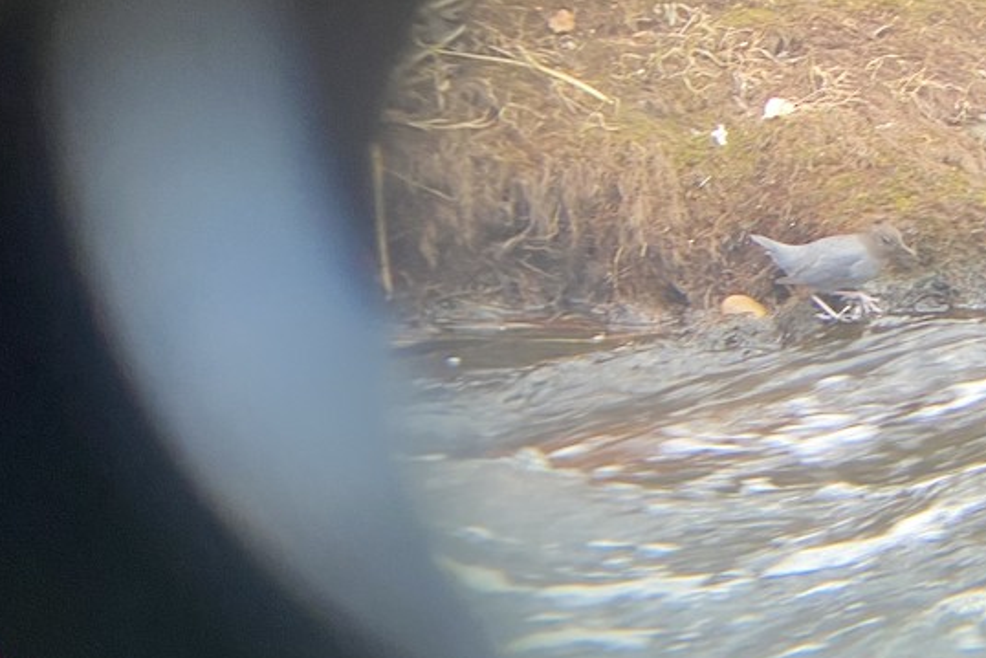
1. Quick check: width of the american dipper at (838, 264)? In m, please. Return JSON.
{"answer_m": 0.084}
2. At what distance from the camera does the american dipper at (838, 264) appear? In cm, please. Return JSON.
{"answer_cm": 200.4}
